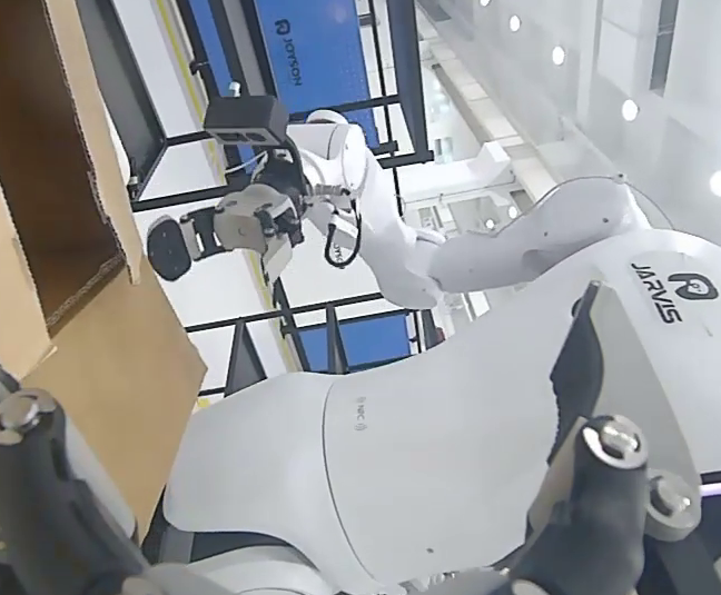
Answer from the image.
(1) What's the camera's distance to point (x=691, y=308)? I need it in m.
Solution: 0.409 m.
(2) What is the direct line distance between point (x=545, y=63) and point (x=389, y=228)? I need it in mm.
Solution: roughly 5537 mm
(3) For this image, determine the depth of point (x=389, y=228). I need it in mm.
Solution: Roughly 668 mm from the viewpoint.
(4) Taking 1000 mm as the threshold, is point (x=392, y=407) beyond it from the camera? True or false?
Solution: False
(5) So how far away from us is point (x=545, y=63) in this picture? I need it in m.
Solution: The depth is 5.357 m.
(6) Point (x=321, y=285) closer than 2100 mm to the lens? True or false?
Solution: False
